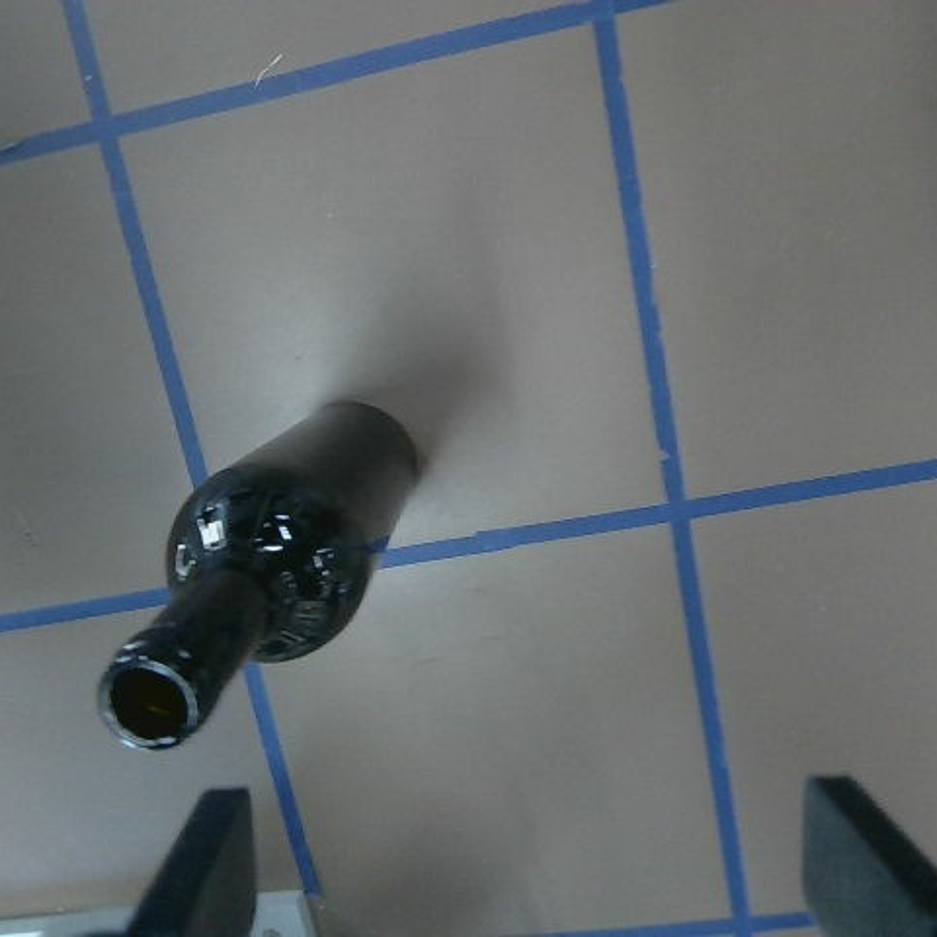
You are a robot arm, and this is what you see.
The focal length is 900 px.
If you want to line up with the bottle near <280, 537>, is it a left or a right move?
Left.
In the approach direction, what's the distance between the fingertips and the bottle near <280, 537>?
14.1 centimetres.
